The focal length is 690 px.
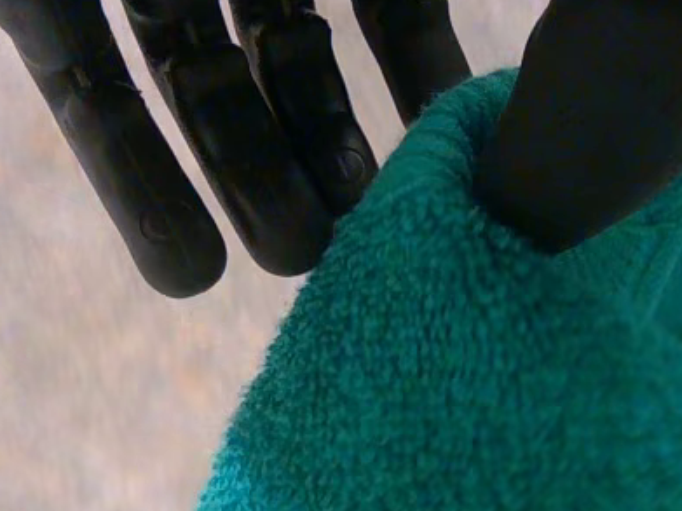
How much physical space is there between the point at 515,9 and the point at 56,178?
18.95 inches

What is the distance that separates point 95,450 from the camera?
25.03 inches

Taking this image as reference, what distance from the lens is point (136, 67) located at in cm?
63.3

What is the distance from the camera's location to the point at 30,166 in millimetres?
617

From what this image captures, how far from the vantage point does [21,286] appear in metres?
0.618

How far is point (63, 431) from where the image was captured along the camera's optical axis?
62.9 cm

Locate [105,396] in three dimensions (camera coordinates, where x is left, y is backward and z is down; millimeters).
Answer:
(217, -636, 131)

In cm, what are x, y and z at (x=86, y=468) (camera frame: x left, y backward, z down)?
(23.6, -63.5, 19.8)

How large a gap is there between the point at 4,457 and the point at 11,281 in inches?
6.29

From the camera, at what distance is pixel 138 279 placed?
2.096ft

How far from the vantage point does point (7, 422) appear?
0.619 meters

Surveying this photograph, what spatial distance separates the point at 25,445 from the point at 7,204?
0.714 feet

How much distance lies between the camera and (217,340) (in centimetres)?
65.6

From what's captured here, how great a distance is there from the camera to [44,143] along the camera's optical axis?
618 millimetres

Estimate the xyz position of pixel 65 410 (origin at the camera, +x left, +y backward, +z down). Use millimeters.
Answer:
(252, -629, 142)
